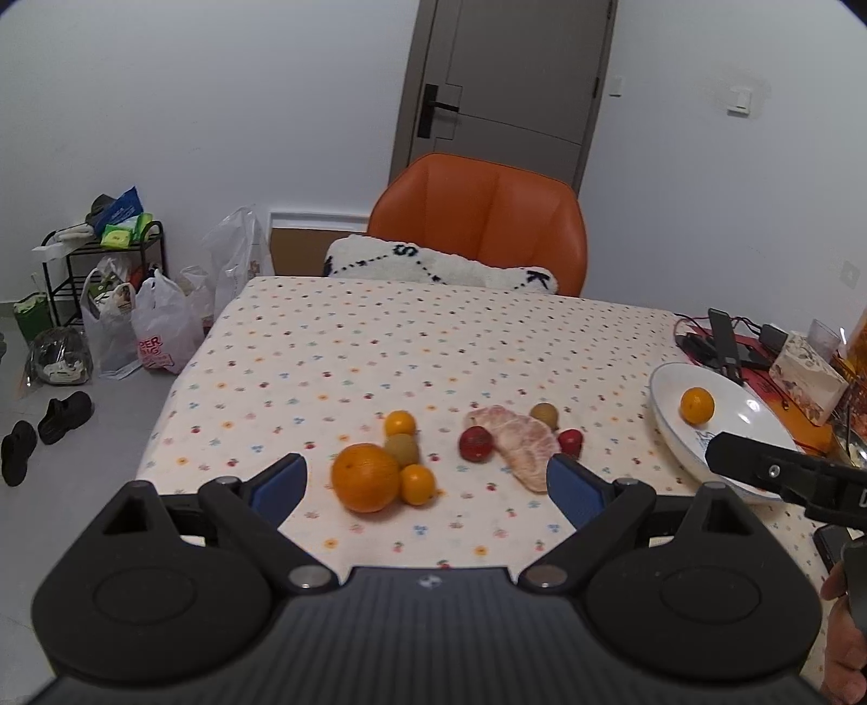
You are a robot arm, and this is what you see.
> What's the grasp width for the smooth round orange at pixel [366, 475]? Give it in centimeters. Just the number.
4.0
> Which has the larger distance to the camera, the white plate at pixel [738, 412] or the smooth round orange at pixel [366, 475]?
white plate
